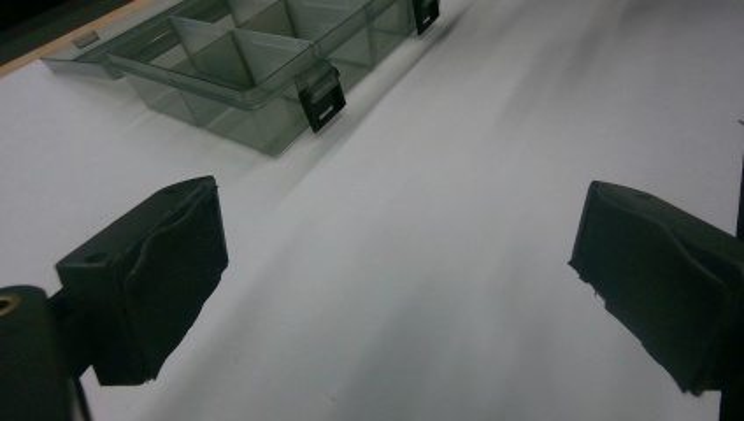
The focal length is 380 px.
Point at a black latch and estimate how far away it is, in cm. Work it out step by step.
Position in the image: (318, 83)
Edges: (313, 71), (331, 116)
Size in the image = √((331 − 313)² + (116 − 71)²) = 48 px
Actual size ≈ 2.7 cm
Distance = focal length × actual size ÷ size in the image = 380 × 2.7 ÷ 48 = 21.4 cm
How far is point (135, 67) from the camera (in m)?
0.215
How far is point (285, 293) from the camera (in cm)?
15.1
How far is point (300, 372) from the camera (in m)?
0.130
